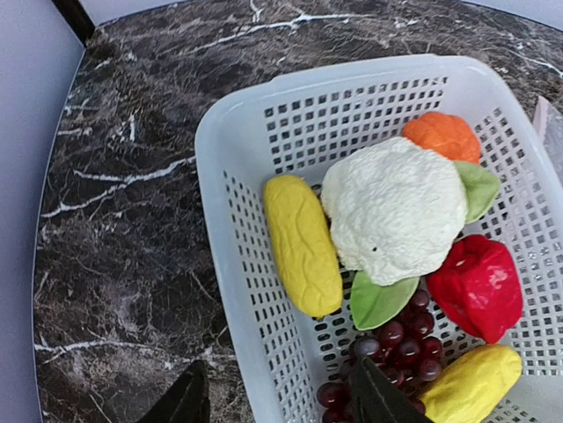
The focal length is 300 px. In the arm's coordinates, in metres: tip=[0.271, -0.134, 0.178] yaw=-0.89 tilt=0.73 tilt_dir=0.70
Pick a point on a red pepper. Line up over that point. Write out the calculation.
Red pepper: at (476, 290)
Going straight down, the gripper lands at: (283, 340)
Offset right in the picture ≈ 0.144 m
Offset up in the picture ≈ 0.024 m
Picture right, in the arm's axes = (cos(yaw), sin(yaw)) = (cos(-0.89), sin(-0.89)) = (0.629, -0.777)
Picture up, in the arm's axes = (-sin(yaw), cos(yaw)) = (0.777, 0.629)
Move = offset right · picture right + offset up · picture up = 0.144 · (0.629, -0.777) + 0.024 · (0.777, 0.629) = (0.109, -0.097) m
Target = tip + move = (0.271, -0.134) + (0.109, -0.097) = (0.380, -0.231) m
Length of the move = √(0.109² + (-0.097)²) = 0.146 m
Lined up already (within 0.02 m)? 0.146 ≥ 0.02, so no
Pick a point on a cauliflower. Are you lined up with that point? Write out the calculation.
Cauliflower: at (393, 197)
Going straight down, the gripper lands at: (283, 340)
Offset right in the picture ≈ 0.072 m
Offset up in the picture ≈ 0.087 m
Picture right, in the arm's axes = (cos(yaw), sin(yaw)) = (cos(-0.89), sin(-0.89)) = (0.629, -0.777)
Picture up, in the arm's axes = (-sin(yaw), cos(yaw)) = (0.777, 0.629)
Move = offset right · picture right + offset up · picture up = 0.072 · (0.629, -0.777) + 0.087 · (0.777, 0.629) = (0.113, -0.001) m
Target = tip + move = (0.271, -0.134) + (0.113, -0.001) = (0.384, -0.135) m
Length of the move = √(0.113² + (-0.001)²) = 0.113 m
Lined up (within 0.02 m)? 0.113 ≥ 0.02, so no
